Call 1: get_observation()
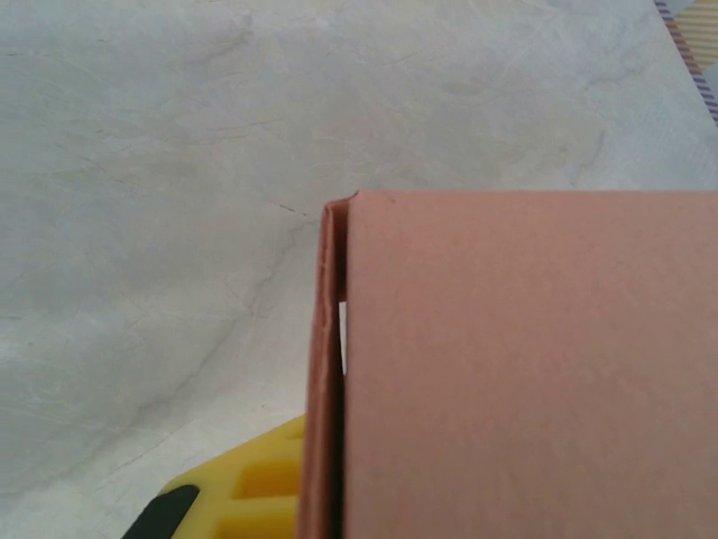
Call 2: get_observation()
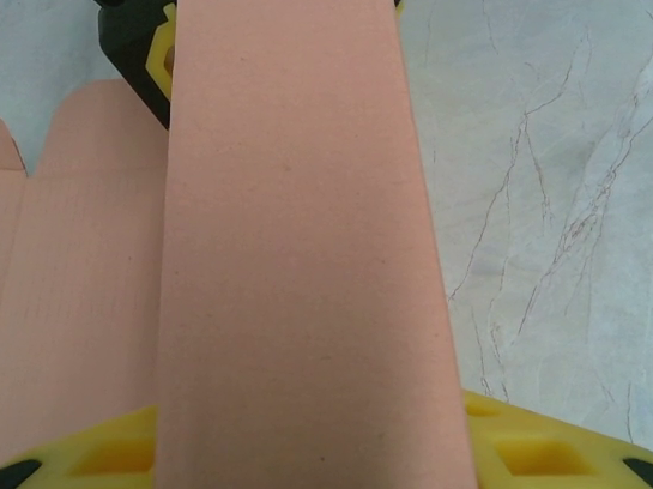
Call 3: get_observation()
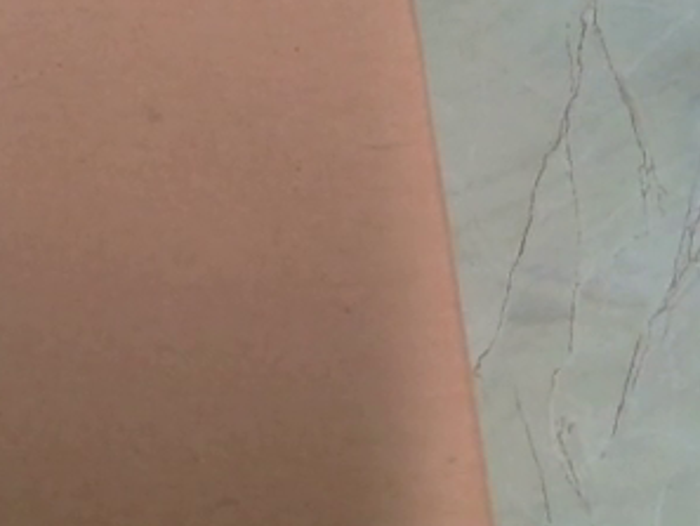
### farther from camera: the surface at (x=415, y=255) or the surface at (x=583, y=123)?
My answer is the surface at (x=583, y=123).

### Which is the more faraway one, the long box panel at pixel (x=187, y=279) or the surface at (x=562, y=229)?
That would be the surface at (x=562, y=229).

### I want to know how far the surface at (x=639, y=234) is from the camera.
That's 16.9cm.

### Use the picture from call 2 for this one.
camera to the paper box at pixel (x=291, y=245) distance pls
Estimated at 6.8cm.

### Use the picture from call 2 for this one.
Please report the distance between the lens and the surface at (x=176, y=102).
7.6cm from the camera.

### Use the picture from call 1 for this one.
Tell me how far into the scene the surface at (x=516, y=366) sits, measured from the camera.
5.5cm or so.

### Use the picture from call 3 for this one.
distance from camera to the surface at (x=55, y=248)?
About 6.4cm.

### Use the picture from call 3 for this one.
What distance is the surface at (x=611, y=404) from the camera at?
Close to 16.0cm.

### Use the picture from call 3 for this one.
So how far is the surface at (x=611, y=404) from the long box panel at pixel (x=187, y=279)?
They're about 11.2cm apart.

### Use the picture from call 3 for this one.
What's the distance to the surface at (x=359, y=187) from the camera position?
That's 6.9cm.

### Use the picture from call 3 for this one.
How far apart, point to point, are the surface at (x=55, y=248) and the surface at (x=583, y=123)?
Roughly 13.1cm.

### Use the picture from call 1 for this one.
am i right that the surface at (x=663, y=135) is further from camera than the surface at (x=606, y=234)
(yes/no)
Yes.

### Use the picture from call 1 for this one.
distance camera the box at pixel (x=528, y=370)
Roughly 5.4cm.

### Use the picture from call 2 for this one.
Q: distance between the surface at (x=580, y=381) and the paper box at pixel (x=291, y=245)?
My estimate is 12.2cm.

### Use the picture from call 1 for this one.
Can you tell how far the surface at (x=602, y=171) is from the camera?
Approximately 41.7cm.

